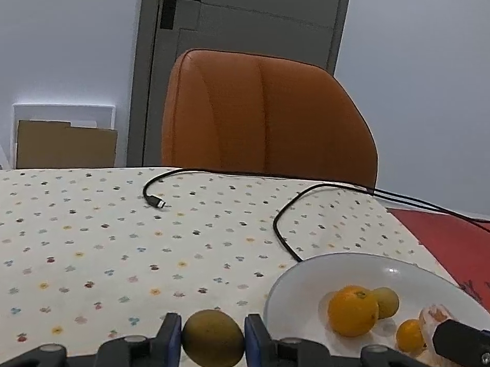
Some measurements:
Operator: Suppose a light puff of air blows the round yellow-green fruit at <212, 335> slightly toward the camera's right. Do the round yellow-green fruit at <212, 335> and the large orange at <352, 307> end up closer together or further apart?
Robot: closer together
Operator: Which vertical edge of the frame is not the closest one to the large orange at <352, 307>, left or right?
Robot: left
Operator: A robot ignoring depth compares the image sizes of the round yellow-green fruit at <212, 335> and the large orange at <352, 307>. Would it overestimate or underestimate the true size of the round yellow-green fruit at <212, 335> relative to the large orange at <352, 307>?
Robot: overestimate
